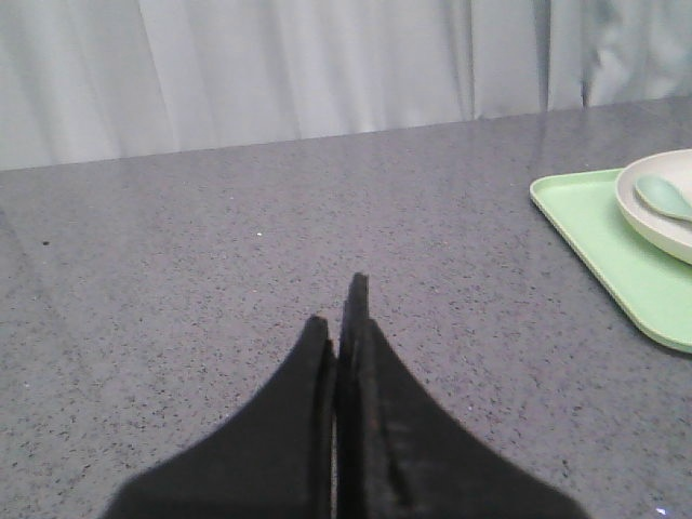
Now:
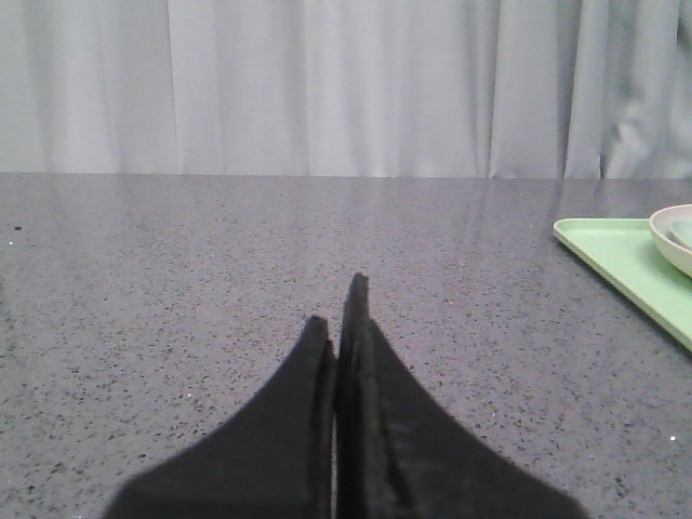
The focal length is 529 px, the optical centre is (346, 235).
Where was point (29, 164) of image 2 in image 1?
[33, 159]
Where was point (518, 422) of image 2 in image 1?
[489, 414]
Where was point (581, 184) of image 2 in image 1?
[563, 119]
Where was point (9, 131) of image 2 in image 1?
[6, 130]
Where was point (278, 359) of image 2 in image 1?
hidden
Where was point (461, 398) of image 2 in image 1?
[443, 394]
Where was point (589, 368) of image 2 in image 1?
[551, 351]
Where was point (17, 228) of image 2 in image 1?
[45, 243]
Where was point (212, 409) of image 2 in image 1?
hidden
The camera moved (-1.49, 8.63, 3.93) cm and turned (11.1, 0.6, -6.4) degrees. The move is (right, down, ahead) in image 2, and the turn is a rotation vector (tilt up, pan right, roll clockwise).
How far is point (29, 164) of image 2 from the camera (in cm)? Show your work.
In image 1: (33, 159)
Lens distortion: small
Without the rotation = (33, 159) rotated by (-11.1, -0.6, 6.4) degrees = (35, 227)
Disparity in y = 227 - 164 = 63 px
Pixels from centre = 227 - 235 = -8 px
Depth = (focal length * move down - pixels from centre * move ahead) / disparity = (529 * 8.63 - (-8) * 3.93) / 63 = (4565.27 - (-31.44)) / 63 = 4596.71 / 63 = 73.0 cm
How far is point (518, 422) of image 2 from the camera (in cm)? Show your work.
In image 1: (489, 414)
Lens distortion: small
Without the rotation = (489, 414) rotated by (-11.1, -0.6, 6.4) degrees = (467, 554)
Disparity in y = 554 - 422 = 132 px
Pixels from centre = 554 - 235 = 319 px
Depth = (focal length * move down - pixels from centre * move ahead) / disparity = (529 * 8.63 - 319 * 3.93) / 132 = (4565.27 - 1253.67) / 132 = 3311.6 / 132 = 25.1 cm
